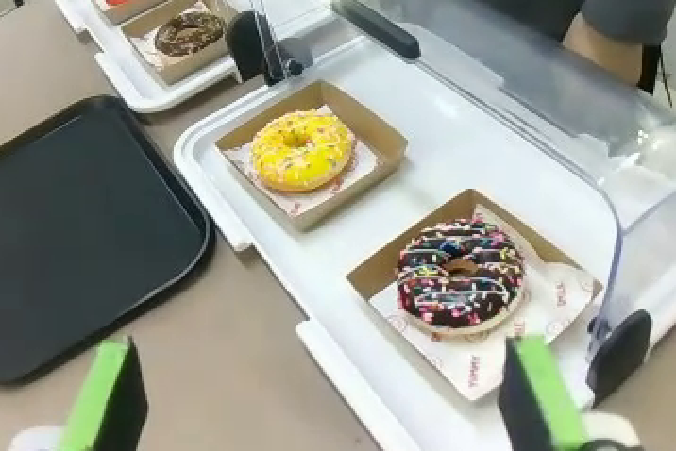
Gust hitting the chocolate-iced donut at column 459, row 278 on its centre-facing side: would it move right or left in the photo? right
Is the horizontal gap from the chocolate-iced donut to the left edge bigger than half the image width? yes
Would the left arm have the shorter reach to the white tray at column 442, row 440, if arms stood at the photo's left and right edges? no
